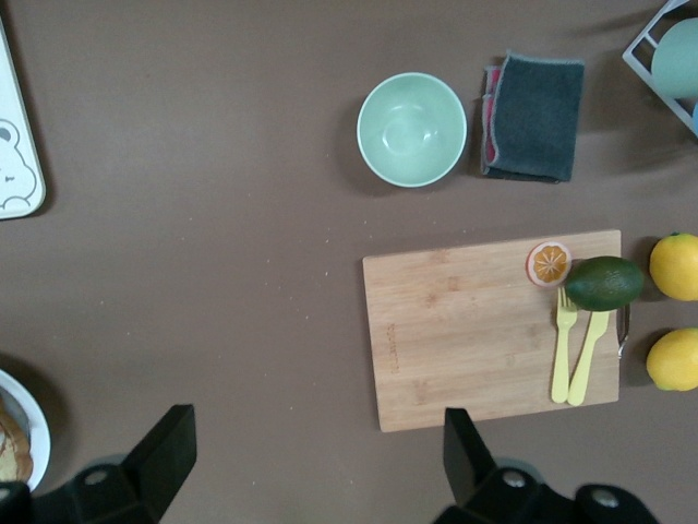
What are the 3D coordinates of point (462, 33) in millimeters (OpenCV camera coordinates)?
(131, -272, 494)

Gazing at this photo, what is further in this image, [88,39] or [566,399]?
[566,399]

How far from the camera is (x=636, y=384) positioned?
586mm

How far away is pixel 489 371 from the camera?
0.557 metres

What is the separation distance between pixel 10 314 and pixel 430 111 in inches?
22.62

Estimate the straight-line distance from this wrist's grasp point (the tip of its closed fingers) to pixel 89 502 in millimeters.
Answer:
84

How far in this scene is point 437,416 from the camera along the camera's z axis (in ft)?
1.851

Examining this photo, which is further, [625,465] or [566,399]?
[625,465]

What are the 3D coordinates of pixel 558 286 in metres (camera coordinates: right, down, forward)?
(0.265, 0.029, 0.538)

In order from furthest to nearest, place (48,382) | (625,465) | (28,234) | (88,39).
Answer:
(625,465) > (48,382) > (28,234) > (88,39)

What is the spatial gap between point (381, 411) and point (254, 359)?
0.180 meters

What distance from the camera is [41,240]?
513mm

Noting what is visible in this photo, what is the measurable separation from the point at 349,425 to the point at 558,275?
13.34 inches

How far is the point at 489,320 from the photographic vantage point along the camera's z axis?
0.543 m

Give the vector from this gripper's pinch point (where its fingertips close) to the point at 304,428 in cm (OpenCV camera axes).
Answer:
(-5.3, 16.5, 41.0)

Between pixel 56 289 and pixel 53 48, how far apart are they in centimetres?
28.3

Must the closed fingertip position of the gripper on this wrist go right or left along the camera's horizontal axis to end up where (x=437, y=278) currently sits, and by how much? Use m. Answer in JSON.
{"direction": "right", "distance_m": 0.119}

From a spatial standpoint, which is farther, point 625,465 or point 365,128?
point 625,465

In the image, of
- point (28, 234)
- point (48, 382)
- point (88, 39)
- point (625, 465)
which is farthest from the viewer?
point (625, 465)

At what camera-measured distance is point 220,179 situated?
20.09 inches

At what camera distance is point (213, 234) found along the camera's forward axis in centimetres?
52.1

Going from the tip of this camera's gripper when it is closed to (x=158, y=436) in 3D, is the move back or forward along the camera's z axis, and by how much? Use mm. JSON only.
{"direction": "back", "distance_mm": 38}

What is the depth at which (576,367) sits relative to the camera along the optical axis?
0.559 meters

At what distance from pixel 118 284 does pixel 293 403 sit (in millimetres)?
272

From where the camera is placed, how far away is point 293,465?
0.584m

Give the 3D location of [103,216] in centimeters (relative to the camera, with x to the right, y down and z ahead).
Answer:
(-30.4, -5.8, 51.1)

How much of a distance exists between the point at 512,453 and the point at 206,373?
43.9 centimetres
